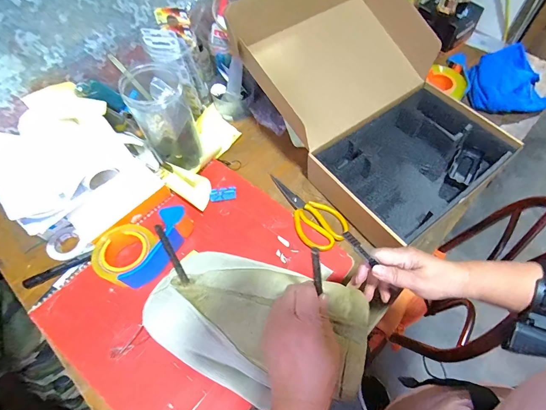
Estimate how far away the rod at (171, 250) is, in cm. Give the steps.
Edge pixels: (156, 224), (186, 284)
Real size across the line of sight ≈ 7.7 cm
Apparent size = √((186 - 156)² + (284 - 224)²) = 67 px
Focal length ≈ 310 px
Distance = focal length × real size / apparent size = 310 × 7.7 / 67 = 35.6 cm
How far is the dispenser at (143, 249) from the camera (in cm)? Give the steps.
Edge pixels: (92, 269), (192, 226)
Real size across the line of sight ≈ 18.9 cm
Apparent size = √((192 - 92)² + (269 - 226)²) = 109 px
Distance = focal length × real size / apparent size = 310 × 18.9 / 109 = 53.8 cm
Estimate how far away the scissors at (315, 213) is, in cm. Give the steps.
Edge pixels: (270, 176), (351, 236)
Real size across the line of sight ≈ 20.3 cm
Apparent size = √((351 - 270)² + (236 - 176)²) = 101 px
Distance = focal length × real size / apparent size = 310 × 20.3 / 101 = 62.3 cm
